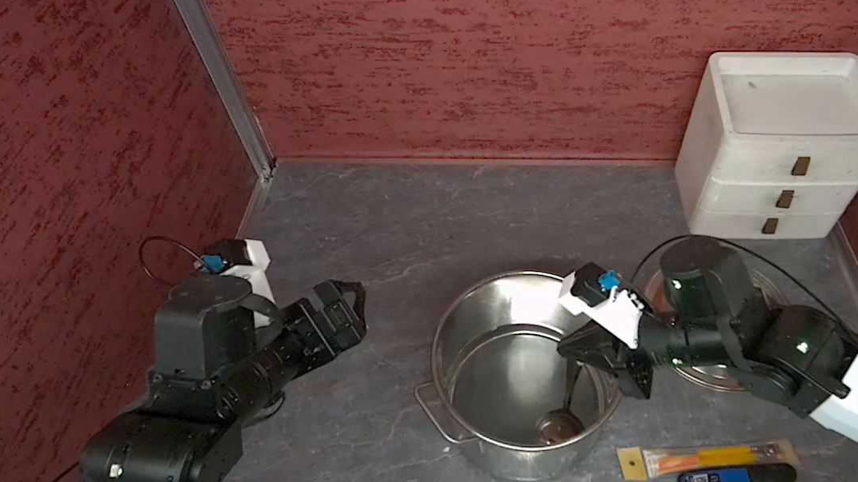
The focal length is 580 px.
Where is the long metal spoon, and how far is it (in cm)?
(387, 403), 90.5 cm
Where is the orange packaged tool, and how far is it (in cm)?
(637, 465), 83.5 cm
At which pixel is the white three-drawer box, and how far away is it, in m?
(761, 170), 0.989 m
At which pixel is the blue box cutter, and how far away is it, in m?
(750, 481), 0.789 m
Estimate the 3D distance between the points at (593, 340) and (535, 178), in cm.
64.3
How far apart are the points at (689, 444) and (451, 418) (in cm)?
38.6
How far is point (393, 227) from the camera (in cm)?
113.4
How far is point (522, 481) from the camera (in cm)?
82.6
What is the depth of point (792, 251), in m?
1.106
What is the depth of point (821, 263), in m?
1.083
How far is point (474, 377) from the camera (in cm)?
91.0
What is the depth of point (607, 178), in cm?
121.0
